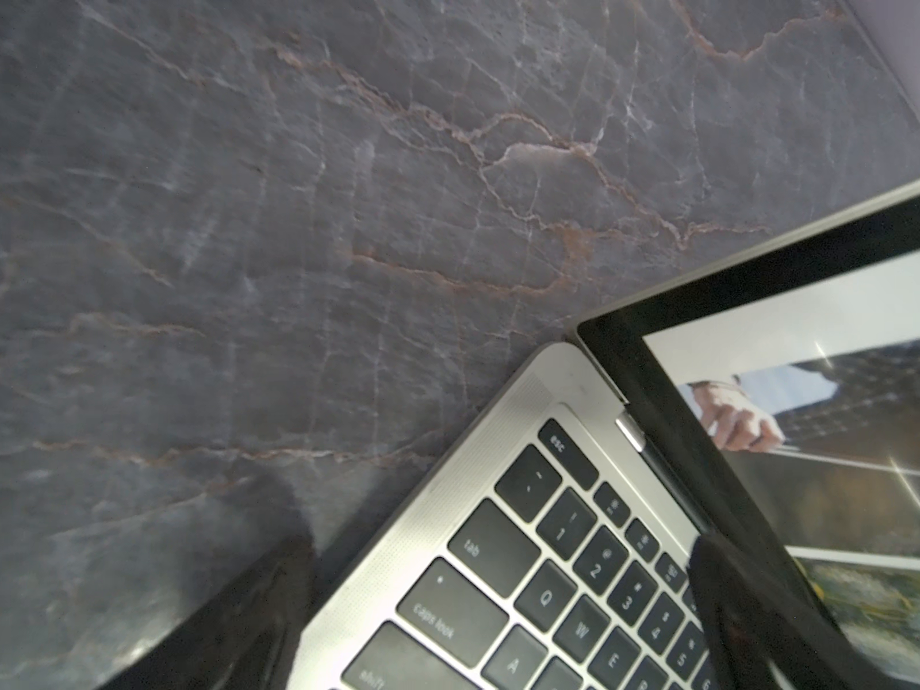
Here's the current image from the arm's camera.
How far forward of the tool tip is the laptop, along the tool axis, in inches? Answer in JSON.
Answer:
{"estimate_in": 0.3}
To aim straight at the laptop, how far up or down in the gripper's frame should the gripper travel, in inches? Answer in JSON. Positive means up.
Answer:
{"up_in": -0.8}
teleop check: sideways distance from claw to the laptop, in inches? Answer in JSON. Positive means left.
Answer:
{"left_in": -0.3}
